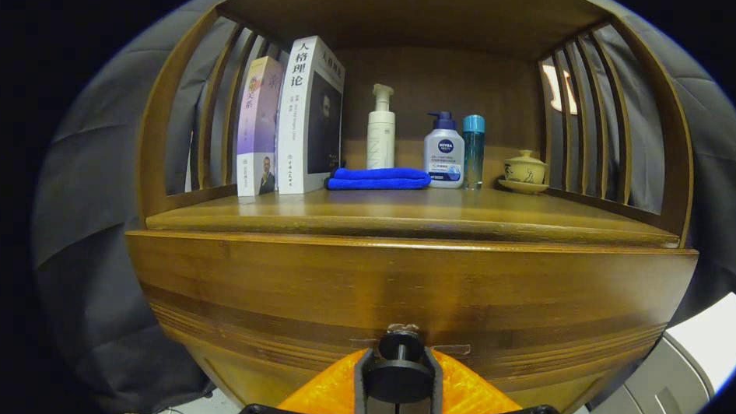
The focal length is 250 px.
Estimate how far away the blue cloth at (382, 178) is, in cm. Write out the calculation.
Actual span ≈ 13.3 cm
Edge pixels: (330, 178), (430, 178)
Apparent span = 430 - 330 = 100 px
Depth = focal length · actual span / apparent span = 250 · 13.3 / 100 = 33.2 cm
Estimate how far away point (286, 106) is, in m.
0.25
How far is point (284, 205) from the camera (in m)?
0.19
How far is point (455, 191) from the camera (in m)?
0.33
